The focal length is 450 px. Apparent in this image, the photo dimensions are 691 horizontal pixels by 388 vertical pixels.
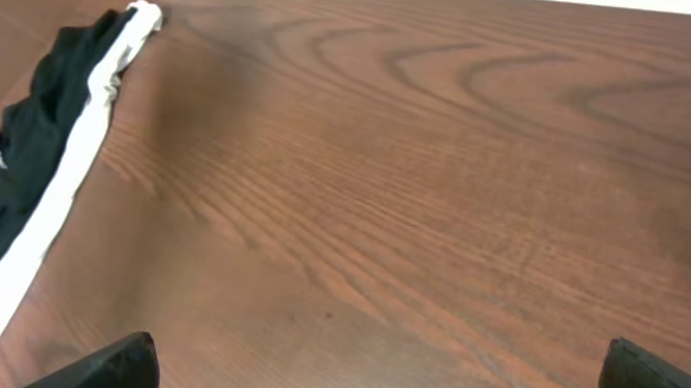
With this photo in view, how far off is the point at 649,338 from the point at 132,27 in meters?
0.77

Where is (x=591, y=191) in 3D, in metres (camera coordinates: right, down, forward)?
(0.195, -0.002, 0.344)

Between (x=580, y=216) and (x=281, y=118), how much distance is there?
33.4 cm

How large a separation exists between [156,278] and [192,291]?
0.184 ft

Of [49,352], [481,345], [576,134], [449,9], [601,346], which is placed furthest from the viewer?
[49,352]

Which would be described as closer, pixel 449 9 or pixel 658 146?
pixel 658 146

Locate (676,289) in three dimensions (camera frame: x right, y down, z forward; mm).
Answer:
(228, 66, 290)

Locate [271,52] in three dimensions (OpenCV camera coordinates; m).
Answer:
(-0.092, -0.180, 0.586)

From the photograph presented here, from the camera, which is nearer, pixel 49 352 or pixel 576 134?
pixel 576 134

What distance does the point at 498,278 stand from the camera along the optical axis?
34.7 cm

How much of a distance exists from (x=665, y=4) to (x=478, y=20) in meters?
0.17

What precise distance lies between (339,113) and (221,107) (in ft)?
0.57

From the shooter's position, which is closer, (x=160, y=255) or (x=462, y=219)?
(x=462, y=219)

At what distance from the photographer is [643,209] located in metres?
0.32

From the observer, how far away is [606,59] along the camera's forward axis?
1.261 ft

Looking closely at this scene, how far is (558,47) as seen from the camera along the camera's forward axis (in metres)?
0.41

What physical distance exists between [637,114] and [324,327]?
0.32 metres

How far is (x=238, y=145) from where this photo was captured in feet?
1.77

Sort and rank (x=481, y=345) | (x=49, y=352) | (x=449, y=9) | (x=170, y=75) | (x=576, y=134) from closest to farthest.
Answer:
1. (x=481, y=345)
2. (x=576, y=134)
3. (x=449, y=9)
4. (x=49, y=352)
5. (x=170, y=75)

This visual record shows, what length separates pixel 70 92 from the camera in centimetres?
71.6

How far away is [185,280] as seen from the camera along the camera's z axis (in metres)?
0.49

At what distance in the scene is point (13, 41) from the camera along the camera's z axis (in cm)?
84.7

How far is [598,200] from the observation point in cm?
33.8
